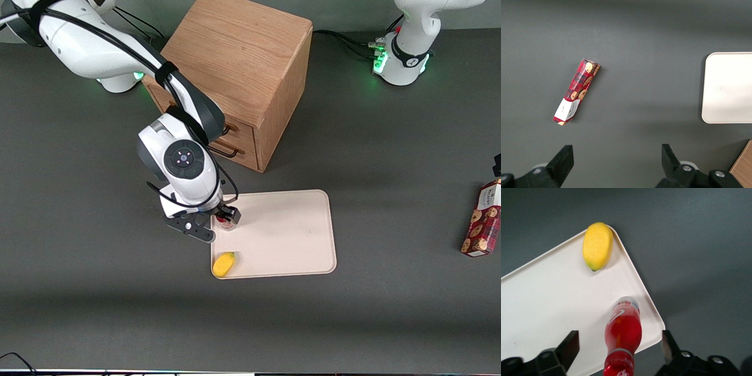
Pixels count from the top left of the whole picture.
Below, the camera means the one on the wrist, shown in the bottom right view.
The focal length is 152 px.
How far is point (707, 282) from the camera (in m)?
0.30
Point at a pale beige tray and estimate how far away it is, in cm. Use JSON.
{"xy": [548, 298], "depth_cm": 30.1}
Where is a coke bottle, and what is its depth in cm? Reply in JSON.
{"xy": [623, 329], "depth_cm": 16.7}
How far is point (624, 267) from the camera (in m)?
0.29
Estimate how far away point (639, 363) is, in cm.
32.3
